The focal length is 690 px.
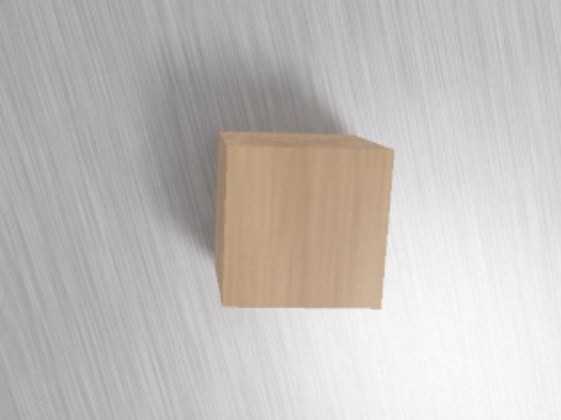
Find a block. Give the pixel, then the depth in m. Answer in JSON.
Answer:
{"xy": [301, 219], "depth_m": 0.203}

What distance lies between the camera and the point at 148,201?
243 mm

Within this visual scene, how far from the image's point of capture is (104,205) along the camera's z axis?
241 mm

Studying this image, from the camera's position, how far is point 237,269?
0.665 feet

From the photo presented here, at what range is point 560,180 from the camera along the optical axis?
26.3cm

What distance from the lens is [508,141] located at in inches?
10.14

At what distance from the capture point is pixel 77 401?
0.25m

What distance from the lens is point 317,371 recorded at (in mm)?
265
